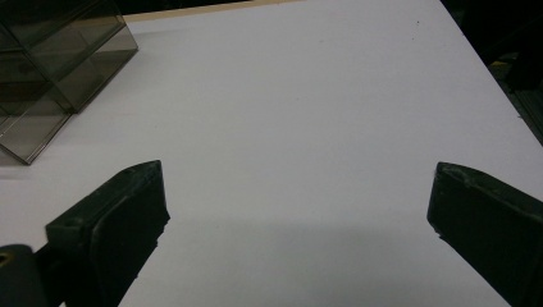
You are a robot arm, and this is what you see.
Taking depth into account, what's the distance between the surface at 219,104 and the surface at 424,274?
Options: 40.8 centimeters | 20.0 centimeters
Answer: 20.0 centimeters
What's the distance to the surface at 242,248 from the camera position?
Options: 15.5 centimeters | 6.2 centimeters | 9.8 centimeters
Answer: 15.5 centimeters
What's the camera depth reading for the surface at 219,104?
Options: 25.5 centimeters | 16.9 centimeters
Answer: 25.5 centimeters
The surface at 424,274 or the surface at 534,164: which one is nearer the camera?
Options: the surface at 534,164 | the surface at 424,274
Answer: the surface at 424,274
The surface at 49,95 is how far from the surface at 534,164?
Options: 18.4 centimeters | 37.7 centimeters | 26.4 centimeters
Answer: 37.7 centimeters
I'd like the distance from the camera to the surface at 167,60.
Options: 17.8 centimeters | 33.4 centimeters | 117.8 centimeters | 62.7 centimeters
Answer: 33.4 centimeters
